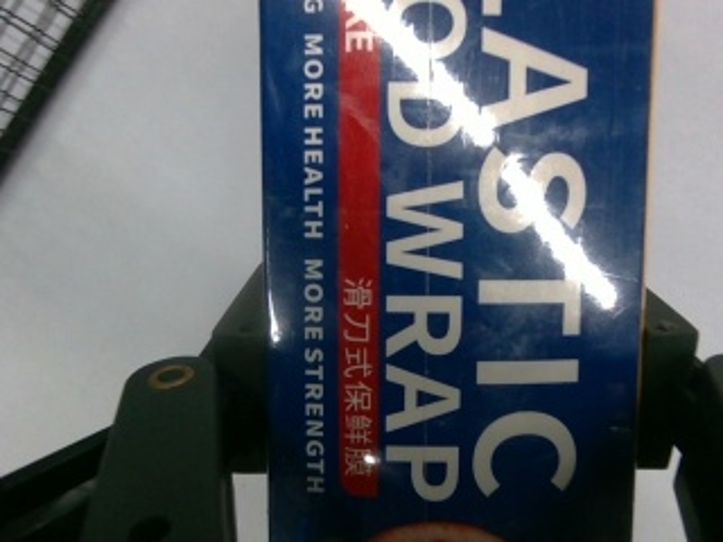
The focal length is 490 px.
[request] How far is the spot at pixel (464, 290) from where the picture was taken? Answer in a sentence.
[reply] From where the picture was taken, the spot at pixel (464, 290) is about 64 millimeters away.
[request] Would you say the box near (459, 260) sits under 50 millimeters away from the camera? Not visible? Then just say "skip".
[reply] No
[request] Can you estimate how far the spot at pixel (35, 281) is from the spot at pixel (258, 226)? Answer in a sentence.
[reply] The 3D distance between the spot at pixel (258, 226) and the spot at pixel (35, 281) comes to 86 millimeters.
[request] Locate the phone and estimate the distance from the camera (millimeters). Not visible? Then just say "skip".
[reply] skip
